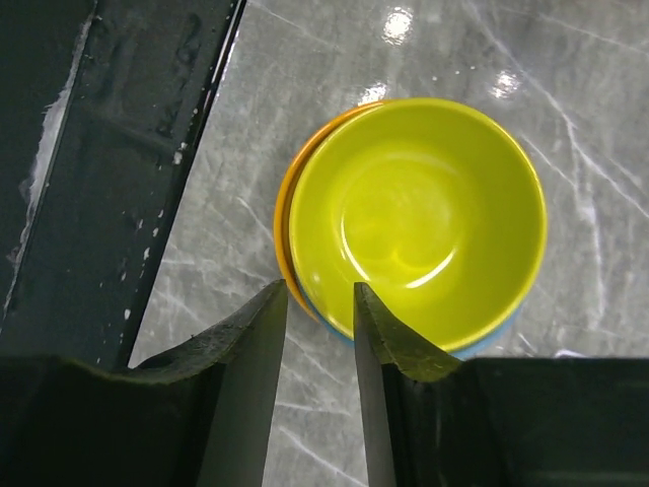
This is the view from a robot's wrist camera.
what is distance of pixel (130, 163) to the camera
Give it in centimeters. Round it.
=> about 22 centimeters
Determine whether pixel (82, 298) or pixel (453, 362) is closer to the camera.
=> pixel (453, 362)
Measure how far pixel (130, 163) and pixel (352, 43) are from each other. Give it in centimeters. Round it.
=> about 14 centimeters
